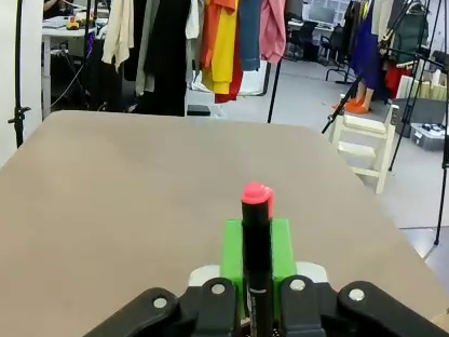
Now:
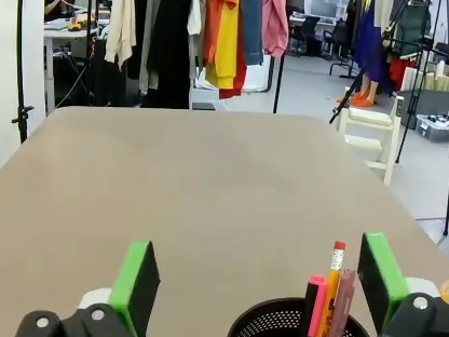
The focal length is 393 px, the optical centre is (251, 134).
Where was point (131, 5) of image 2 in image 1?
[129, 8]
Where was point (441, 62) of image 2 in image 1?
[438, 71]
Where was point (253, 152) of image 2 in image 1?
[246, 163]
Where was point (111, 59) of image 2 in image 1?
[108, 61]
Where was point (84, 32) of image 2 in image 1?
[82, 31]
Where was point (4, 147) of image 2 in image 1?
[0, 145]
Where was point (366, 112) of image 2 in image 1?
[360, 120]
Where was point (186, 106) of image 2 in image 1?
[181, 112]
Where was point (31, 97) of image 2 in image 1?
[28, 97]
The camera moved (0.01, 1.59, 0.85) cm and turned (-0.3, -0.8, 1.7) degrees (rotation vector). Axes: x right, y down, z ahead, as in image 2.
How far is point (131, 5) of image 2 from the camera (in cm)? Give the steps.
In image 1: (129, 8)
Lens distortion: too large to triangulate
Depth by eye ≈ 167.0 cm
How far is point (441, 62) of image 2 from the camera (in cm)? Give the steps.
In image 1: (438, 71)
Lens distortion: too large to triangulate
Depth by eye ≈ 442.7 cm
